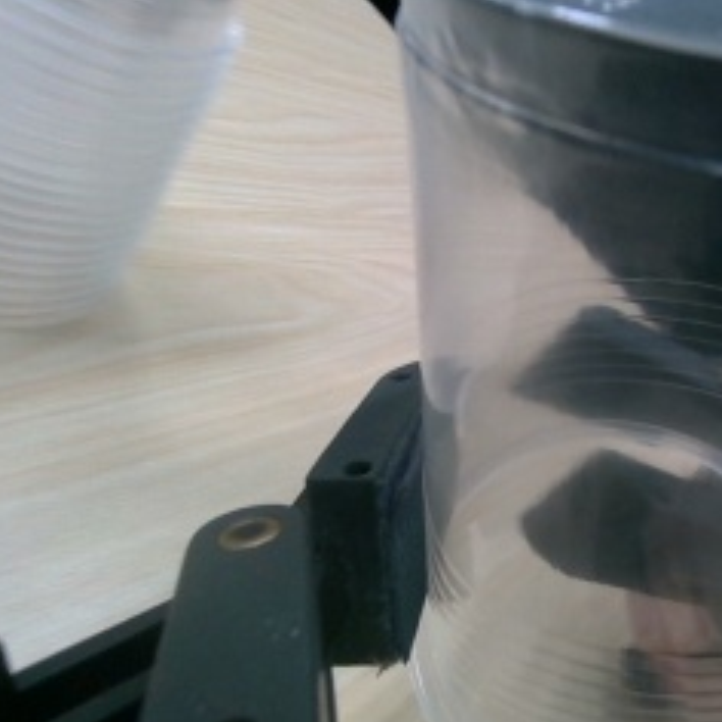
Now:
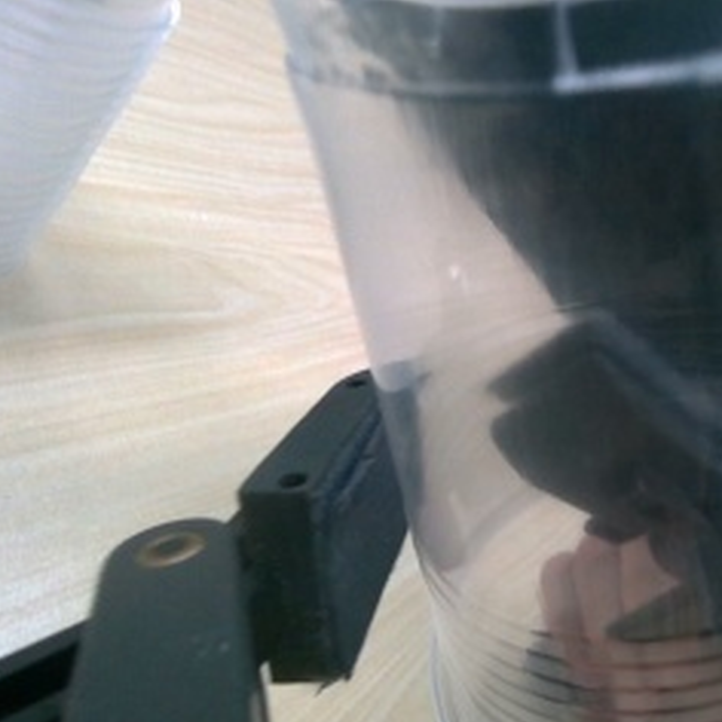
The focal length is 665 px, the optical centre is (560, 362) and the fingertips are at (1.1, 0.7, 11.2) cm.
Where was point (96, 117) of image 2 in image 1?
[168, 146]
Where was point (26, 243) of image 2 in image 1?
[117, 269]
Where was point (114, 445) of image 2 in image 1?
[208, 454]
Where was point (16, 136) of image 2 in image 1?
[100, 168]
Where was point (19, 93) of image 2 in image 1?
[99, 127]
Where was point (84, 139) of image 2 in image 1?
[159, 167]
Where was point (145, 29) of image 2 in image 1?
[209, 55]
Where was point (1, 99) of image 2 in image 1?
[83, 134]
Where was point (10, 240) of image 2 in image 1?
[103, 267]
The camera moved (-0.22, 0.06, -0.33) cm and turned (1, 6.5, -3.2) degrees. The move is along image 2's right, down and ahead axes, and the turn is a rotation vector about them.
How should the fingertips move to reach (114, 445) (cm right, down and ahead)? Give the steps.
In image 1: (208, 454)
Lens distortion: small
Corrected for the turn = (208, 454) rotated by (-1, -6.5, 3.2) degrees = (98, 449)
Disparity in x = 98 − 114 = -16 px
Pixels from centre = 98 − 560 = -462 px
Depth = (focal length × move right − pixels from centre × move ahead) ÷ disparity = (665 × (-0.22) − (-462) × (-0.33)) ÷ (-16) = (-146.3 − 152.46) ÷ (-16) = -298.76 ÷ (-16) = 18.7 cm
Right of the camera = (x − centre x) × depth ÷ focal length = (114 − 560) × 18.7 ÷ 665 = -12.5 cm
Down from the camera = (y − centre y) × depth ÷ focal length = (445 − 362) × 18.7 ÷ 665 = 2.3 cm
From the fingertips = (right, down, depth) − fingertips = (-12.5, 2.3, 18.7) − (1.1, 0.7, 11.2) = (-13.6, 1.6, 7.5) cm
Between the fingers? no
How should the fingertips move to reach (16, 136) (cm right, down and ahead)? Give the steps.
In image 1: (100, 168)
Lens distortion: small
Corrected for the turn = (100, 168) rotated by (-1, -6.5, 3.2) degrees = (-6, 134)
Disparity in x = -6 − 16 = -22 px
Pixels from centre = -6 − 560 = -566 px
Depth = (focal length × move right − pixels from centre × move ahead) ÷ disparity = (665 × (-0.22) − (-566) × (-0.33)) ÷ (-22) = (-146.3 − 186.78) ÷ (-22) = -333.08 ÷ (-22) = 15.1 cm
Right of the camera ≈ -12.5 cm
Down from the camera ≈ -5.2 cm
From the fingertips = (right, down, depth) − fingertips = (-12.5, -5.2, 15.1) − (1.1, 0.7, 11.2) = (-13.6, -5.9, 3.9) cm
Between the fingers? no
